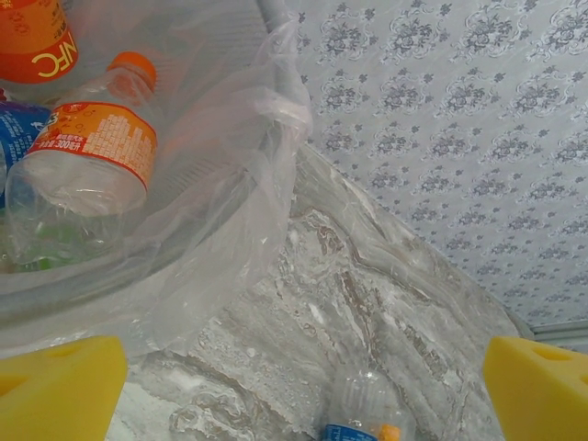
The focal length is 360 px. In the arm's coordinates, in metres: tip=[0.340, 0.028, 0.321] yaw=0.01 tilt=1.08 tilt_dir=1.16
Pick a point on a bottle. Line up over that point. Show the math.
Bottle: at (76, 190)
Where the gripper would land: (88, 394)
Error right in the picture: about -0.059 m
Error up in the picture: about 0.083 m
Picture right, in the arm's axes = (cos(yaw), sin(yaw)) = (cos(0.01), sin(0.01)) = (1.000, 0.010)
Picture up, in the arm's axes = (-sin(yaw), cos(yaw)) = (-0.010, 1.000)
Move = error right * picture right + error up * picture up = -0.059 * (1.000, 0.010) + 0.083 * (-0.010, 1.000) = (-0.060, 0.082) m
Goal = tip + move = (0.340, 0.028) + (-0.060, 0.082) = (0.280, 0.110) m
Length of the move = sqrt((-0.060)^2 + 0.082^2) = 0.102 m
Lined up already (within 0.02 m)? 0.102 >= 0.02, so no
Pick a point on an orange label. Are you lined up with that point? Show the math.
Orange label: at (107, 132)
Where the gripper would land: (88, 394)
Error right in the picture: about -0.055 m, after correcting for the viewing angle (in raw pixels, the point is right of the landing spot)
Error up in the picture: about 0.118 m
Picture right, in the arm's axes = (cos(yaw), sin(yaw)) = (cos(0.01), sin(0.01)) = (1.000, 0.010)
Picture up, in the arm's axes = (-sin(yaw), cos(yaw)) = (-0.010, 1.000)
Move = error right * picture right + error up * picture up = -0.055 * (1.000, 0.010) + 0.118 * (-0.010, 1.000) = (-0.056, 0.117) m
Goal = tip + move = (0.340, 0.028) + (-0.056, 0.117) = (0.284, 0.145) m
Length of the move = sqrt((-0.056)^2 + 0.117^2) = 0.130 m
Lined up (within 0.02 m)? 0.130 >= 0.02, so no
